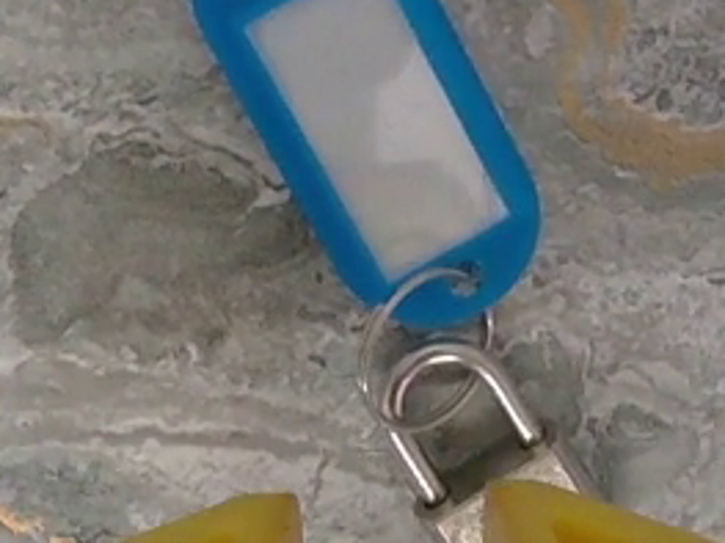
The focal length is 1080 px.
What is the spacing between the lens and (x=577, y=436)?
0.405 ft

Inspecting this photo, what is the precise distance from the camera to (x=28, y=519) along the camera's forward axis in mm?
119

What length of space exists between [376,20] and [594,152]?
0.090 ft

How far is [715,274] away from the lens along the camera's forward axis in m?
0.120

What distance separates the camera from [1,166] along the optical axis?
0.351ft

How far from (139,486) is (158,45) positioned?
0.047 m

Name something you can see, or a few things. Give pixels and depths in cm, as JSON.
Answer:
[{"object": "blue key tag", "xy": [362, 117], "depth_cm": 11.0}]

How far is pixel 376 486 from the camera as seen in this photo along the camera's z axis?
0.122 metres

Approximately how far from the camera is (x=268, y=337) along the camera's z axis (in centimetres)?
11.6

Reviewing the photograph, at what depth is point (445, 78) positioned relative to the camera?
107mm

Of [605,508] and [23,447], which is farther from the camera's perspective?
[23,447]

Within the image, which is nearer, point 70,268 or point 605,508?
point 605,508

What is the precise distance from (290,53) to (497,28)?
2.1 centimetres

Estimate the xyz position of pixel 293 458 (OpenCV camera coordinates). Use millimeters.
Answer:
(-7, 20, 120)

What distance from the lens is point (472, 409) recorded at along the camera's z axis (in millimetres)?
121

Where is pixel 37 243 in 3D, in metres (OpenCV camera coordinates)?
(-0.033, -0.003, 0.110)

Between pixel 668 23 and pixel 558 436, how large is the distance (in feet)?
0.152
